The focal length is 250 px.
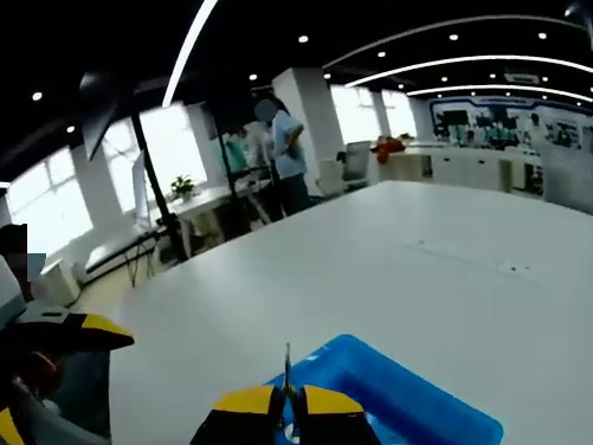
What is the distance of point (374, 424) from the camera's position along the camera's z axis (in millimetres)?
148

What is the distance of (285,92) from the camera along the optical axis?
3.858 meters

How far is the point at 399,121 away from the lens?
5653mm

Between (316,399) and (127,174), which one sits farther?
(127,174)

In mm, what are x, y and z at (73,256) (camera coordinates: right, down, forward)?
(-3737, 370, 2948)

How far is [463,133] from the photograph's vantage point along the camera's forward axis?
13.820ft

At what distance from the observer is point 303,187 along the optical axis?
2203 mm

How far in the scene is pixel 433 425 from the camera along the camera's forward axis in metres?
0.118

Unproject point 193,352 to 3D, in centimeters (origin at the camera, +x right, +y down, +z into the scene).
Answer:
(-14.1, 17.2, 28.6)

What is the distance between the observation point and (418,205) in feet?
2.225

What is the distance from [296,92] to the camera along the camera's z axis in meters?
3.663

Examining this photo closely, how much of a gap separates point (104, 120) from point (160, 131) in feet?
12.337

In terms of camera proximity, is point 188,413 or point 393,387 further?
point 188,413

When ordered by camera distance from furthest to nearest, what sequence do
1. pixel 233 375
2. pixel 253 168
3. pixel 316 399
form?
pixel 253 168, pixel 233 375, pixel 316 399

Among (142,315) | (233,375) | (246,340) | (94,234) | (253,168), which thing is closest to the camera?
(233,375)

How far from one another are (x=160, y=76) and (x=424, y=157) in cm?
369.3

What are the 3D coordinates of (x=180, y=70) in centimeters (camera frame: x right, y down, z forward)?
(-139.0, -198.9, 247.8)

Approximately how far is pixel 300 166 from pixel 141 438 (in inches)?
82.24

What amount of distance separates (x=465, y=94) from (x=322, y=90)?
3922mm

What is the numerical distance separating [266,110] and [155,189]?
1354mm

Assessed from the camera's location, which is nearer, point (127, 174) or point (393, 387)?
point (393, 387)

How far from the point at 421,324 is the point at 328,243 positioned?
0.318 m

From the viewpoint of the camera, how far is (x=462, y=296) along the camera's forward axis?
10.88 inches
